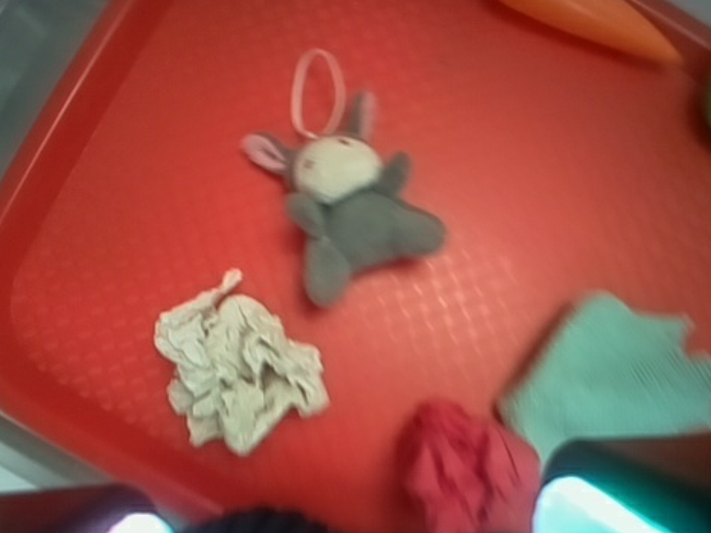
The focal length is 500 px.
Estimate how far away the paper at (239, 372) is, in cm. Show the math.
Physical span ≈ 6.1 cm
Edge pixels: (196, 298), (273, 429)
Span in pixels = sqrt((273 - 196)^2 + (429 - 298)^2) = 152 px
Distance = focal length * physical span / span in pixels = 500 * 6.1 / 152 = 20.1 cm
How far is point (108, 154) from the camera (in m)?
0.215
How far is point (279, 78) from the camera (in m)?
0.219
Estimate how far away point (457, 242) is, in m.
0.215
